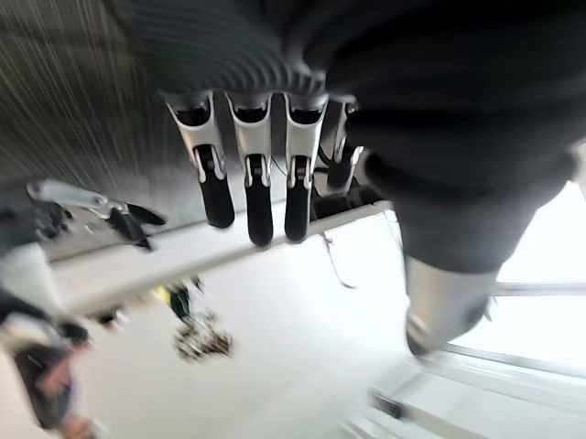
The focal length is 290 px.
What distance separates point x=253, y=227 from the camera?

16.8 cm

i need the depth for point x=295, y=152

14.8 cm

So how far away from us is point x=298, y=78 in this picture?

6.4 cm

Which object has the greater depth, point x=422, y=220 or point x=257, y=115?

point x=257, y=115

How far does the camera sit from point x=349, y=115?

6.0 cm

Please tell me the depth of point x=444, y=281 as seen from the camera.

7.3 cm

